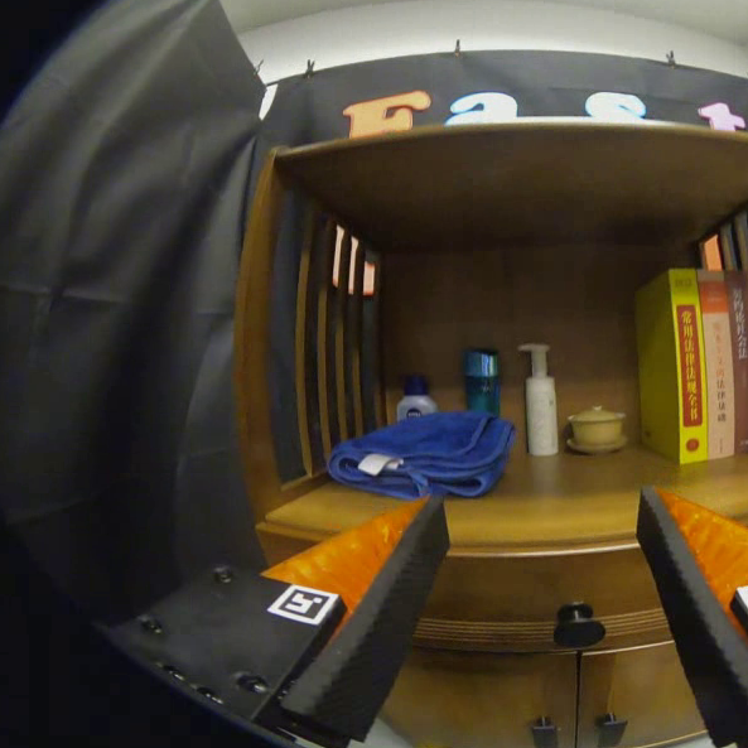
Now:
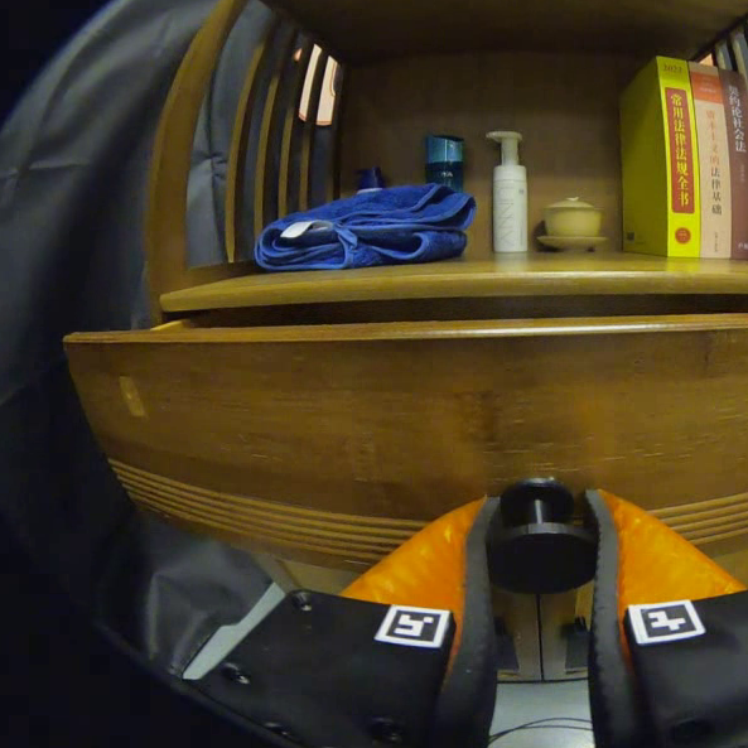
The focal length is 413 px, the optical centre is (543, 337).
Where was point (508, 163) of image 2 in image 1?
[539, 375]
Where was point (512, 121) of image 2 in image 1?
[538, 324]
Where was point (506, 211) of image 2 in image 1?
[539, 421]
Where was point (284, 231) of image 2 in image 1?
[360, 463]
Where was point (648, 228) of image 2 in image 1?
[664, 433]
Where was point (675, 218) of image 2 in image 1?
[686, 431]
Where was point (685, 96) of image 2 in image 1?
[694, 312]
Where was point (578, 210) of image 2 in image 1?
[602, 422]
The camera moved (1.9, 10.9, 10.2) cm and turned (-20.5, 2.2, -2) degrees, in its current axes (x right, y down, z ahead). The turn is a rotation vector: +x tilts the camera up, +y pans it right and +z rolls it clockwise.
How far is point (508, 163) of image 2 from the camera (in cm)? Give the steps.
Match in image 1: (539, 375)
Lens distortion: too large to triangulate
Depth: about 52.5 cm
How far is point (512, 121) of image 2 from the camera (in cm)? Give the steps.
Match in image 1: (538, 324)
Lens distortion: too large to triangulate
Depth: about 54.6 cm
